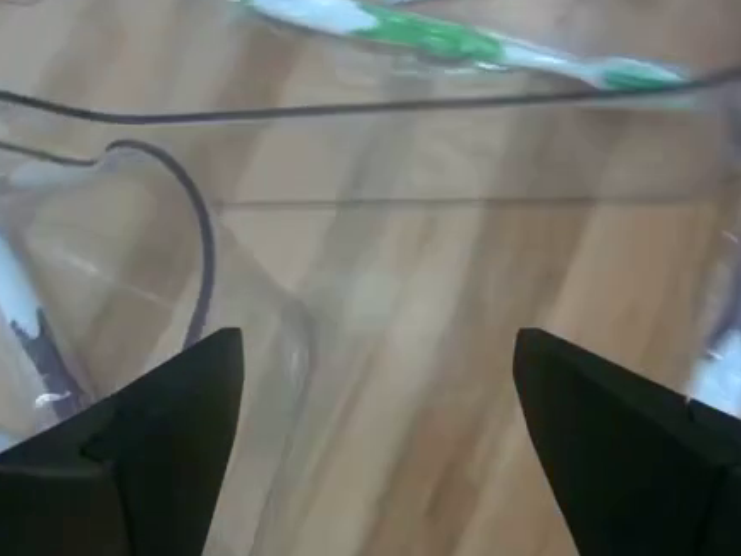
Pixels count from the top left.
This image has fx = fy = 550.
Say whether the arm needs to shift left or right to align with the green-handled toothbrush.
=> I'm going with left.
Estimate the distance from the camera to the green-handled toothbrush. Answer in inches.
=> The green-handled toothbrush sits about 9.0 inches away.
